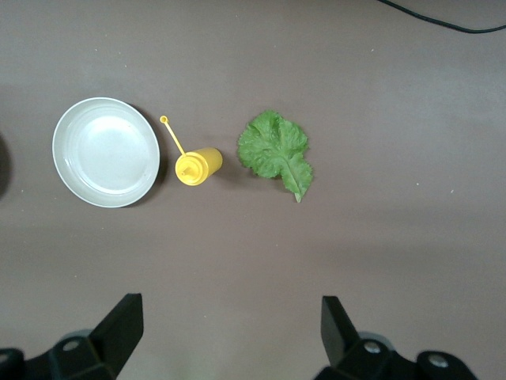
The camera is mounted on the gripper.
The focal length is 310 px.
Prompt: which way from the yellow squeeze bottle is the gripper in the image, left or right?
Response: Right.

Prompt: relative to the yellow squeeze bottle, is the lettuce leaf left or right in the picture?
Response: Right.

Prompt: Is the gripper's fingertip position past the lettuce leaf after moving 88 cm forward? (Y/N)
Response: Y.

